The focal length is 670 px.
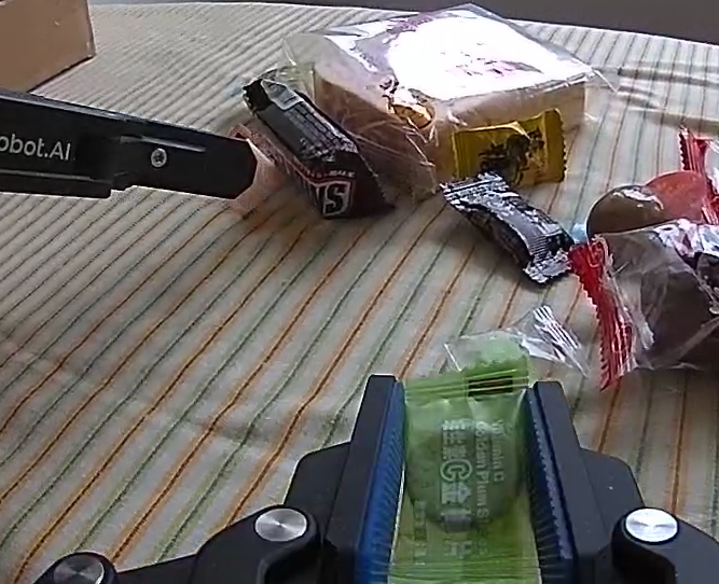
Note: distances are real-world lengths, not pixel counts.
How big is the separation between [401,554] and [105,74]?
0.368m

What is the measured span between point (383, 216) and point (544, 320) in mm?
76

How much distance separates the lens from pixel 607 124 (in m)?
0.276

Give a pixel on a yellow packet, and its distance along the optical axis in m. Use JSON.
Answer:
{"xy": [507, 149], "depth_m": 0.232}

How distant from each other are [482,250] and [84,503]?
0.141 meters

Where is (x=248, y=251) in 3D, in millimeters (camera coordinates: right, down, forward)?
(-37, -13, 220)

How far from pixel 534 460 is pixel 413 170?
0.139m

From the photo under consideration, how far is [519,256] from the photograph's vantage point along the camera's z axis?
20.0 centimetres

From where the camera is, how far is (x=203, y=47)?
39.3cm

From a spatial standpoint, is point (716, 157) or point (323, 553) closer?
point (323, 553)

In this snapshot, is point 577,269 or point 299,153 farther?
point 299,153

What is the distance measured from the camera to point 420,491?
11.1 centimetres

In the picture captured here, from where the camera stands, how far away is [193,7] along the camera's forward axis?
0.469 metres

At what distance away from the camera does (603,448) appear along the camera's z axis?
14.6cm

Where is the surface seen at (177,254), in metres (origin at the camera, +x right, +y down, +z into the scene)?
(-0.062, -0.012, 0.221)

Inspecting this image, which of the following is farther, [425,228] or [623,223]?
[425,228]

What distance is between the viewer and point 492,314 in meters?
0.187

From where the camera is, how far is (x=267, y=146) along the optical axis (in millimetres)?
261

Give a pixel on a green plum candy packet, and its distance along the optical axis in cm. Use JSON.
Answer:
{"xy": [460, 480], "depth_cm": 11.0}
